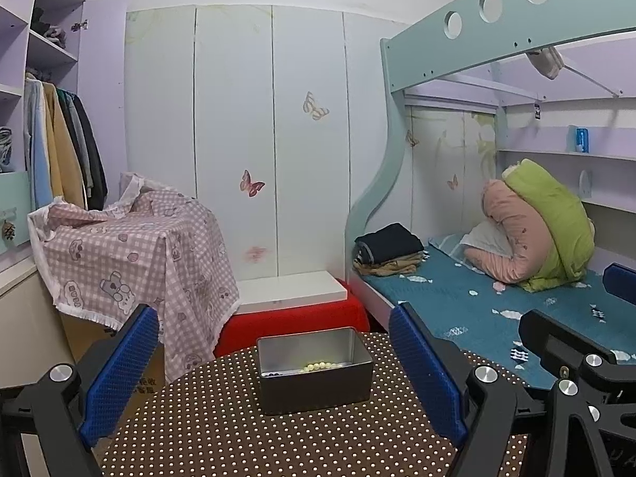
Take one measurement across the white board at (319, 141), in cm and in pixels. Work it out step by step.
Physical size ≈ 39.0 cm
Opposite edges: (275, 143), (348, 141)
Apparent size = sqrt((348 - 275)^2 + (143 - 141)^2) = 73 px
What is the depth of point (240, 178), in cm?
162.1
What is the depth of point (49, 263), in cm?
80.8
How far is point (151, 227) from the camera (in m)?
0.927
